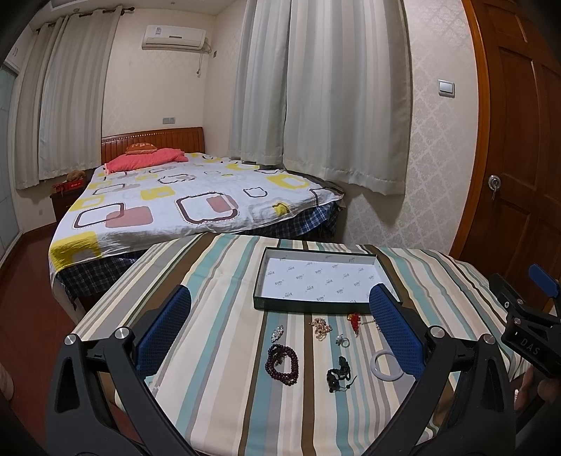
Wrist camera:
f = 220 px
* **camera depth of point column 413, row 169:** 0.92 m
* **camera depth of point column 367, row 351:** 0.33 m
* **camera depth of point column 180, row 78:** 2.10 m
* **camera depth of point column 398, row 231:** 1.07 m
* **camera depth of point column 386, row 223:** 1.12 m
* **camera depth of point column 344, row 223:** 1.34 m
